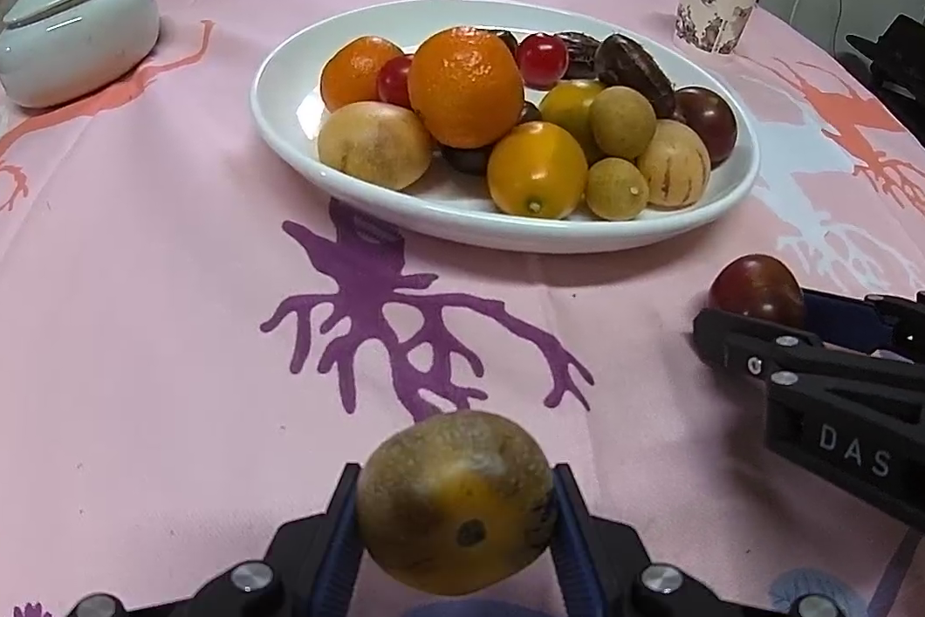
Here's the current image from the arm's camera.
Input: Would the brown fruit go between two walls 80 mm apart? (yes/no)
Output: yes
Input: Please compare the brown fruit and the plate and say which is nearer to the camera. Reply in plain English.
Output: Of the brown fruit and the plate, the camera is closer to the brown fruit.
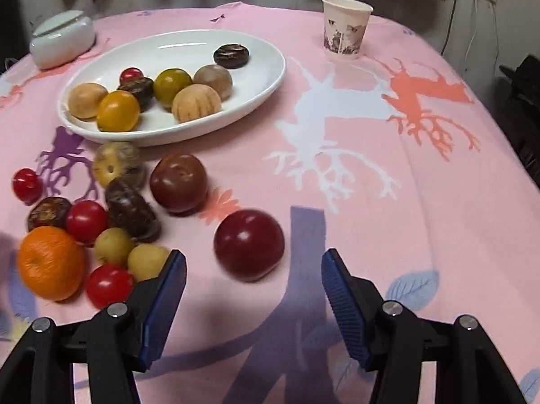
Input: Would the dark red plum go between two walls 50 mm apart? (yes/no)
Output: yes
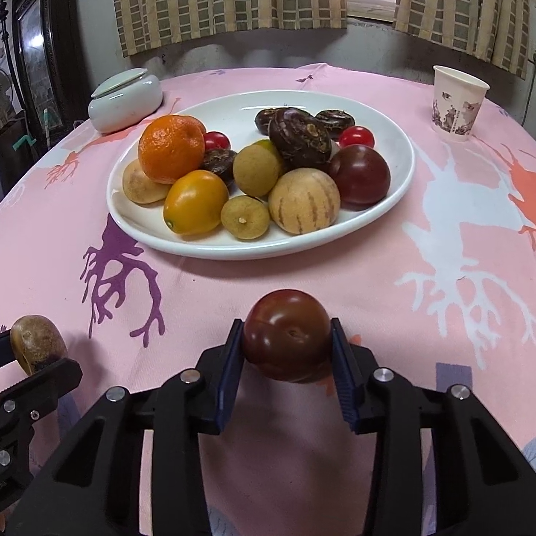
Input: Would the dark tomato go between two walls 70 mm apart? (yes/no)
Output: yes
